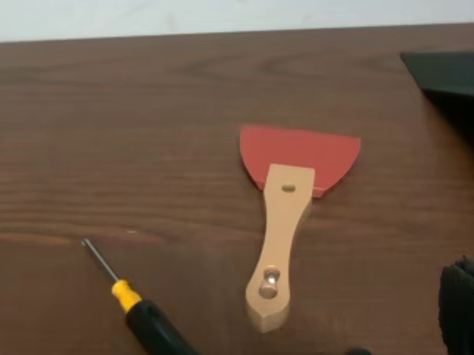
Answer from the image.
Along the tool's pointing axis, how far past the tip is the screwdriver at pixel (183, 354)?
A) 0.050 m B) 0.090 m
B
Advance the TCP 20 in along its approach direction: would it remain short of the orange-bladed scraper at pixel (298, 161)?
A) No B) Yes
A
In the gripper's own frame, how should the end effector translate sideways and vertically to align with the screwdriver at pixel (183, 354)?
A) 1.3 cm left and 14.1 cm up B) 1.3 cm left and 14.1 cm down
B
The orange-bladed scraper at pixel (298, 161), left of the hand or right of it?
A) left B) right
B
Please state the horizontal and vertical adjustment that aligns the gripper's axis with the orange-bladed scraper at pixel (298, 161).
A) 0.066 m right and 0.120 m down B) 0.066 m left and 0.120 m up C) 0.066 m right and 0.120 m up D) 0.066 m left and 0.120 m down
A
